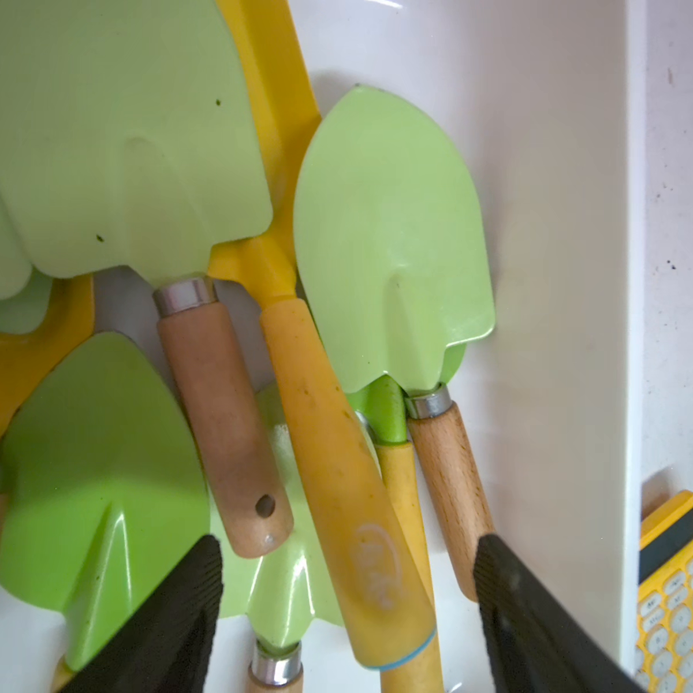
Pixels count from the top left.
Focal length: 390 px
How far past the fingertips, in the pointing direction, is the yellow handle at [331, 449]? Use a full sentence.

The along-axis distance from the fingertips to the yellow handle at [331, 449] works out to 2.4 centimetres.

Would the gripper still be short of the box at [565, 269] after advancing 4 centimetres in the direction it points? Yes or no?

Yes

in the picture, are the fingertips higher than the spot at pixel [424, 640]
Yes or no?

Yes.

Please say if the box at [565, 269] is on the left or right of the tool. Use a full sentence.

To reach the box at [565, 269], the hand has to go right.

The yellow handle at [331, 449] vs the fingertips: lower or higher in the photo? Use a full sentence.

In the photo, the yellow handle at [331, 449] appears higher than the fingertips.

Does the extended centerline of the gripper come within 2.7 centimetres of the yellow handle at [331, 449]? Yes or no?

Yes

